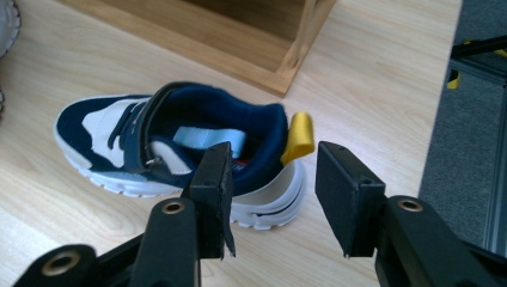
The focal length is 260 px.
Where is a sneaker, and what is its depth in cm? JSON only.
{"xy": [134, 139], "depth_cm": 15.8}
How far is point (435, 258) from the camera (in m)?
0.051
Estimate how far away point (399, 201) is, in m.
0.069
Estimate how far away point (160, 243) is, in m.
0.056
